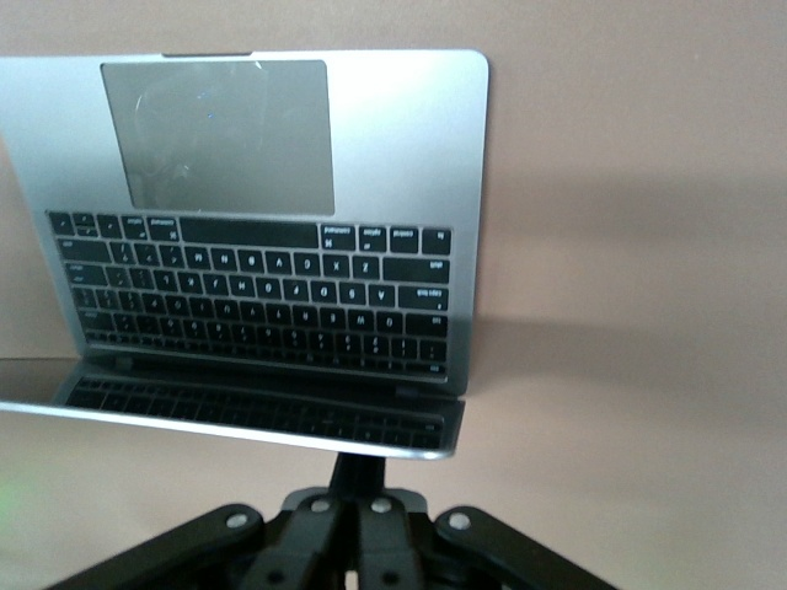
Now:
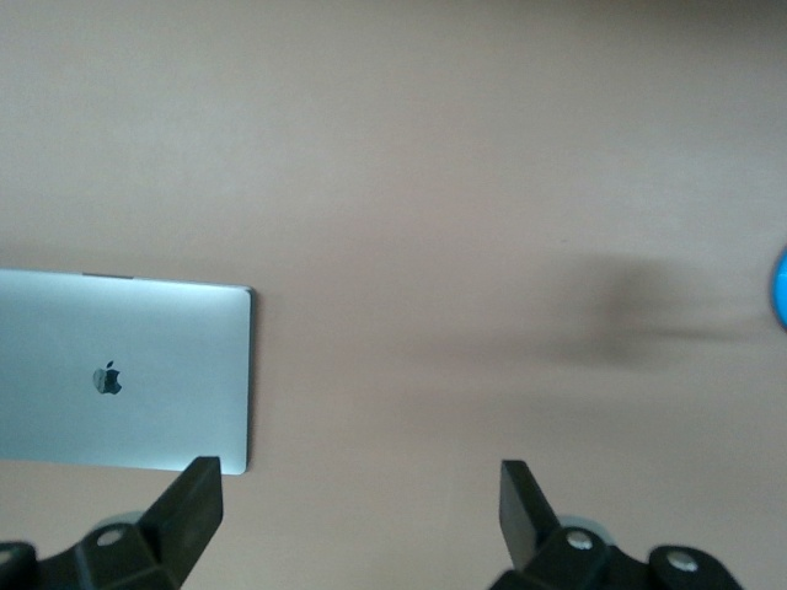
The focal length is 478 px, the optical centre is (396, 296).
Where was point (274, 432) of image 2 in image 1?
[514, 333]
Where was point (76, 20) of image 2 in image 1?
out of view
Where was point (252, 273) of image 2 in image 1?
[483, 19]
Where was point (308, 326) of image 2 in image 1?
[595, 131]
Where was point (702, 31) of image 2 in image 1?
out of view
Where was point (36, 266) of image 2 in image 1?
[88, 49]
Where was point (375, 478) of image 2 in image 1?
[690, 412]
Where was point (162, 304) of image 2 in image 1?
[310, 102]
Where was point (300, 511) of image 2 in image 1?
[549, 454]
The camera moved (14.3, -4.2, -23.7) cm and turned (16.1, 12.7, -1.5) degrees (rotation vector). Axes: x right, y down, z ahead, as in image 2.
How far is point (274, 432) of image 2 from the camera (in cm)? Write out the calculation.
Match in image 1: (514, 333)
Lens distortion: small
Without the rotation = (514, 333) rotated by (-16.1, -12.7, 1.5) degrees = (406, 474)
Disparity in x = 406 − 274 = 132 px
Pixels from centre = 406 − 396 = 10 px
Depth = (focal length × move right − pixels from centre × move ahead) / disparity = (478 × 14.3 − 10 × (-23.7)) / 132 = (6835.4 − (-237)) / 132 = 7072.4 / 132 = 53.6 cm
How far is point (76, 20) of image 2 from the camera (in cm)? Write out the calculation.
Match in image 1: out of view, so can't triangulate
Estimated depth ≈ 46.8 cm
